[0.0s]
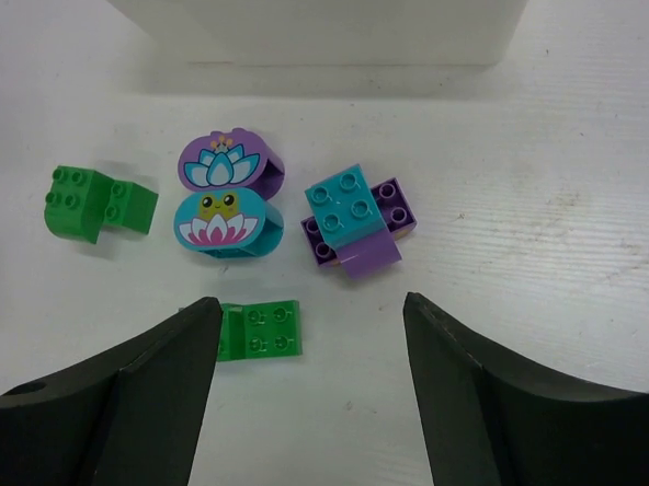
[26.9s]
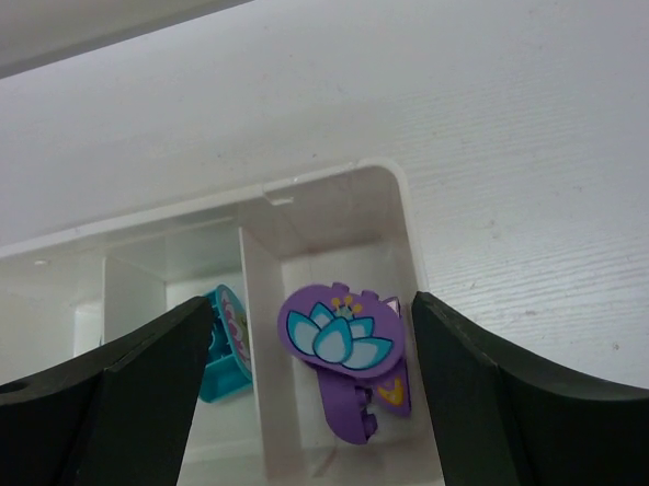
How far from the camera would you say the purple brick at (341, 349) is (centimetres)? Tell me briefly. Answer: I'd estimate 20.4 cm.
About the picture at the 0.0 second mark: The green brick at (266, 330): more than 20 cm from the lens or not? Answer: Yep.
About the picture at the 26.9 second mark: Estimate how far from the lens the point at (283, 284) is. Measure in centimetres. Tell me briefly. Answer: 28.9 cm from the camera.
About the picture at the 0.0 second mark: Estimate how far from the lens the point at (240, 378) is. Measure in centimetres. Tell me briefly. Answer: Estimated at 27.6 cm.
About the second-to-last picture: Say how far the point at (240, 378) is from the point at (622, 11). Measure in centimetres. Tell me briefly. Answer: My estimate is 32.6 cm.
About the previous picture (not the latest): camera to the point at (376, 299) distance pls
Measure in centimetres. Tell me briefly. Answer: Estimated at 26.4 cm.
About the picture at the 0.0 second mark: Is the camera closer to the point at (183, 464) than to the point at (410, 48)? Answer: Yep.
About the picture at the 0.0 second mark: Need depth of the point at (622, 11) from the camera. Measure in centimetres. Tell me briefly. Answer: Depth: 26.0 cm.
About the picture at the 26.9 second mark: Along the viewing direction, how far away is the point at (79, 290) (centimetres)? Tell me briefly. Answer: 29.6 cm.
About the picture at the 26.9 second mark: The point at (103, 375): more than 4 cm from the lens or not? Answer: Yep.
